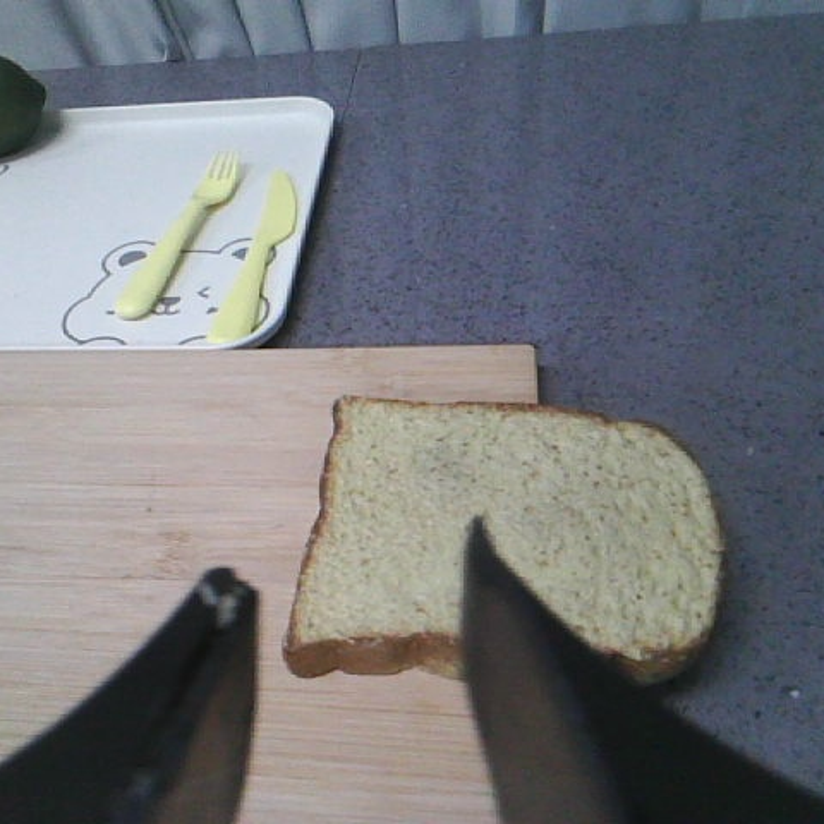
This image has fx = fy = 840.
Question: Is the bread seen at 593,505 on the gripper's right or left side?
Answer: right

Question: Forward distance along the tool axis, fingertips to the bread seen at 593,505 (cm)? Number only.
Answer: 16.5

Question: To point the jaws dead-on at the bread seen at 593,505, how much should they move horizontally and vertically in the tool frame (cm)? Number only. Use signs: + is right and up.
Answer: (8.8, -7.1)

